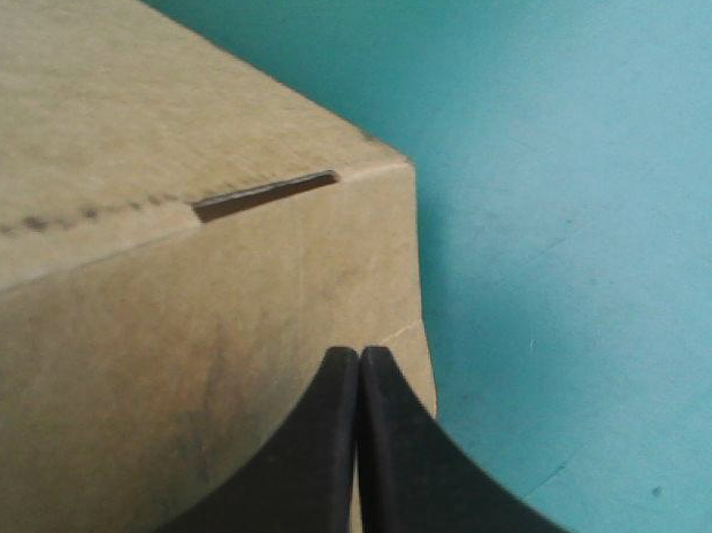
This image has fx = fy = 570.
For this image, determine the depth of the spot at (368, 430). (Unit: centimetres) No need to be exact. 10 cm or so.
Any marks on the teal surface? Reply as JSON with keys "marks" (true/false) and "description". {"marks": true, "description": "faint scratches and a small dark spot"}
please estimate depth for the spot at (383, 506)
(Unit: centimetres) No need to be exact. Somewhere near 7 cm.
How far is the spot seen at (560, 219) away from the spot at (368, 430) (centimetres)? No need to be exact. Around 19 cm.
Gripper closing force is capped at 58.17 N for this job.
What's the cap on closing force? 58.17 N
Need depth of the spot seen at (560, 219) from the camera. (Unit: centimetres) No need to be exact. Around 25 cm.
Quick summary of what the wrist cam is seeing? A close-up of the corner of a brown cardboard box on a teal surface, with dark gripper fingers at the bottom of the frame.
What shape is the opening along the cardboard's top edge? long narrow slot
